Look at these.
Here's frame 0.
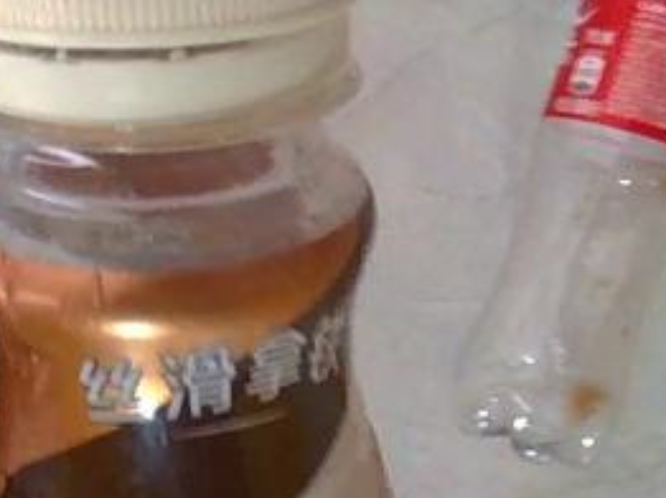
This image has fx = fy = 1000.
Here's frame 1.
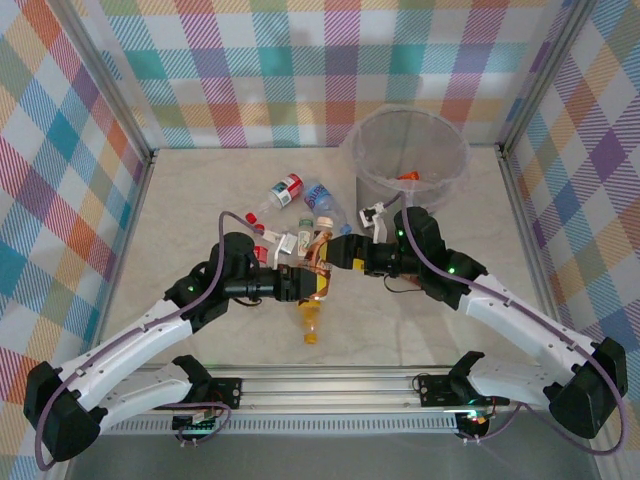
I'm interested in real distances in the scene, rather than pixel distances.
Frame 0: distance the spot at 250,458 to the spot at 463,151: 16.5 inches.
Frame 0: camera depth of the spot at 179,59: 2.9 inches.
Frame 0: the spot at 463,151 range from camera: 19.4 inches.
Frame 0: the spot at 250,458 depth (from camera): 3.4 inches.
